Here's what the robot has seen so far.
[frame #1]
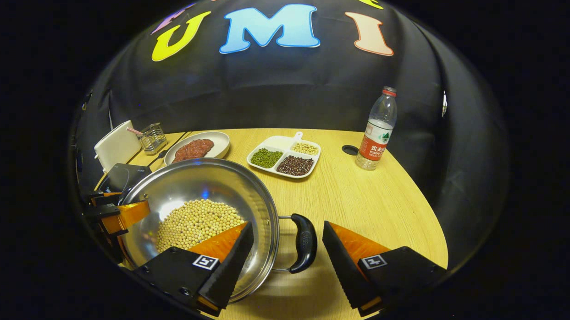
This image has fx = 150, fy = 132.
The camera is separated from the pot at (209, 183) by 236 millimeters.
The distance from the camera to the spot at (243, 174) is 206 millimeters.
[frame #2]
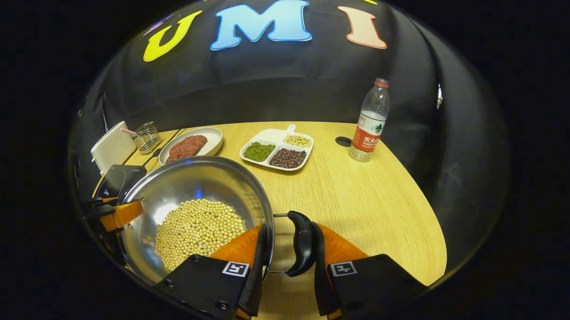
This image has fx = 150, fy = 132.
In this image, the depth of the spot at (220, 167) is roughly 202 millimeters.
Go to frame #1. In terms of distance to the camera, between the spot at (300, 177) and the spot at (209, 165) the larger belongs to the spot at (300, 177).
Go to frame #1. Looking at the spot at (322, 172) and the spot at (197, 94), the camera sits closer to the spot at (322, 172).
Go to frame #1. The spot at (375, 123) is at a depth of 262 millimeters.
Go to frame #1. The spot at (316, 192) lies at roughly 270 millimeters from the camera.
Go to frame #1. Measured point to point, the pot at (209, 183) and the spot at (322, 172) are 235 millimeters apart.
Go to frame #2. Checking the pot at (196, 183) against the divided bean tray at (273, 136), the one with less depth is the pot.
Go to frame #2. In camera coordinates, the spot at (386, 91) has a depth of 224 millimeters.
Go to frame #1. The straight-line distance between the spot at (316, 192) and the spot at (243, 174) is 144 millimeters.
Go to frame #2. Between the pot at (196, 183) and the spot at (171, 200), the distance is 67 millimeters.
